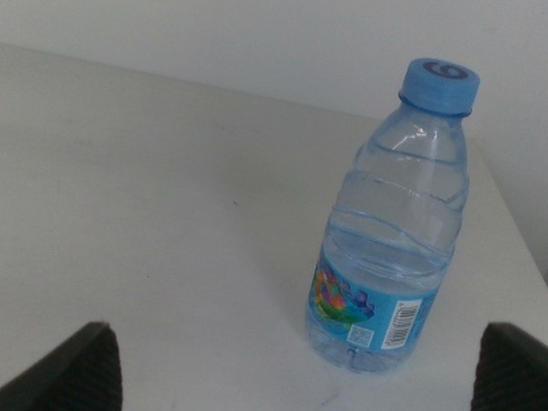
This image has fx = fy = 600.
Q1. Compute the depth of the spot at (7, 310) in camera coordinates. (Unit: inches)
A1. 12

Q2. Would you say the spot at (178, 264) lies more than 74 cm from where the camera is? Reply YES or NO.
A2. NO

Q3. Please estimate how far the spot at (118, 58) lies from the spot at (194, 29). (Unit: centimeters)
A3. 9

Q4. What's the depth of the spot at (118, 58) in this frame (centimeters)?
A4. 63

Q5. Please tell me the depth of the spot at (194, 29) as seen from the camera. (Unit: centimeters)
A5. 60

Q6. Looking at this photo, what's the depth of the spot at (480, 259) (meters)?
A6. 0.44

